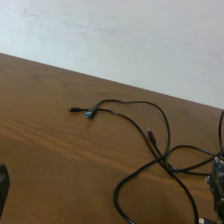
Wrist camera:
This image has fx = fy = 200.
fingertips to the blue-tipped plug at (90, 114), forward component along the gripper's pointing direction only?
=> 31.7 cm
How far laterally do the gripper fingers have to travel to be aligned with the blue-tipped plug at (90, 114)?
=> Left: 3.4 cm
